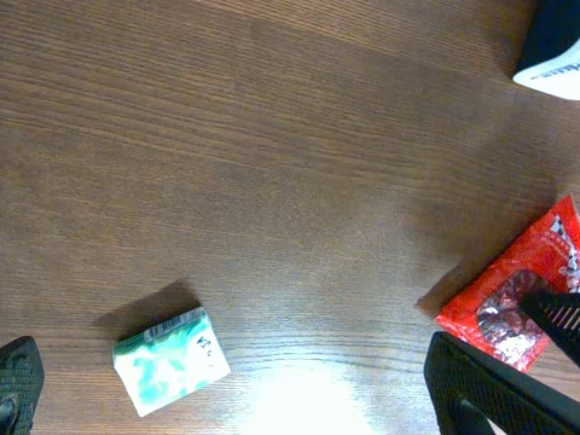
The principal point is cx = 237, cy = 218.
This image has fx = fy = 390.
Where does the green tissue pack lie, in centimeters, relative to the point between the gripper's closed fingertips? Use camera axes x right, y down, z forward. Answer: (-4.7, 7.0, 18.8)
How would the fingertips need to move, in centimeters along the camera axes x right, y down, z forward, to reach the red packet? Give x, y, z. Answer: (27.9, 0.9, 25.4)
